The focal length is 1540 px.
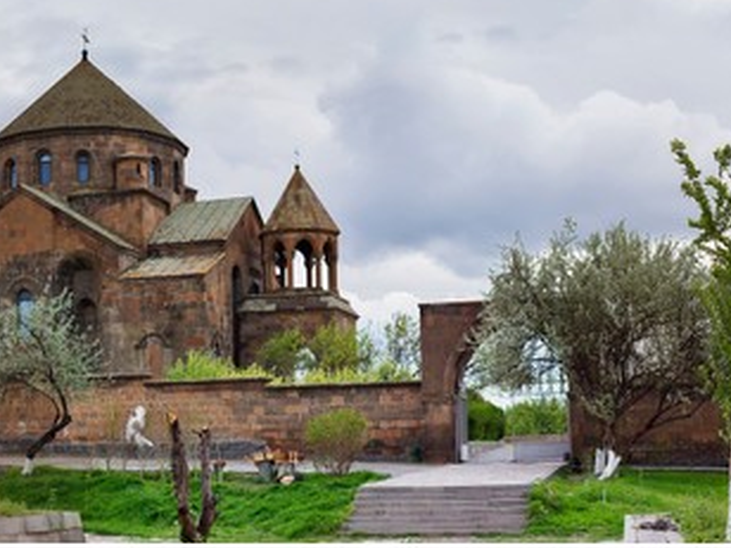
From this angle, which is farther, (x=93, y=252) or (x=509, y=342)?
(x=93, y=252)

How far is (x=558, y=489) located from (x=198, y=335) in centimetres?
1615

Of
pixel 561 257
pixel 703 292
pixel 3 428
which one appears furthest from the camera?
pixel 3 428

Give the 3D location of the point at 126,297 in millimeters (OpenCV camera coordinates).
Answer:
(-5872, 585, 37734)

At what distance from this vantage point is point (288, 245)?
130 feet

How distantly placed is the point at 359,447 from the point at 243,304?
499 inches

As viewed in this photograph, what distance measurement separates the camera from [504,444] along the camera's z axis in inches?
1397

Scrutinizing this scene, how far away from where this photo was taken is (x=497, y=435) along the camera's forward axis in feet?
132

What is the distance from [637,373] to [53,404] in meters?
11.2

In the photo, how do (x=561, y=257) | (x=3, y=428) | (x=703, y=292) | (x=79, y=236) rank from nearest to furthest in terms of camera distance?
(x=703, y=292), (x=561, y=257), (x=3, y=428), (x=79, y=236)

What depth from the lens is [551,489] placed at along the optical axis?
72.2ft

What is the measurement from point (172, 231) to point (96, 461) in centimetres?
1281

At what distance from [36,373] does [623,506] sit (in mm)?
12070

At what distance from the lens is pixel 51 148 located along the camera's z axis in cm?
4181

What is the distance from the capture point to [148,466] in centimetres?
2767

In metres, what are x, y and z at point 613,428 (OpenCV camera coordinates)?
(4.06, 2.53, 25.37)

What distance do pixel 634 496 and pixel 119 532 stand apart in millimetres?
7356

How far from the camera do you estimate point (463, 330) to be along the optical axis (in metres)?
27.8

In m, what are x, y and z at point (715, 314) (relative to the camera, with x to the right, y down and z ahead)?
(4.01, 0.46, 17.76)

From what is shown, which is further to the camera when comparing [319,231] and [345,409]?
[319,231]

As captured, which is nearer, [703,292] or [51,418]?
[703,292]

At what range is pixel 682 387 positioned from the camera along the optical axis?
25991 mm

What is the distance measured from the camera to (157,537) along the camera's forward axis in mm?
20810
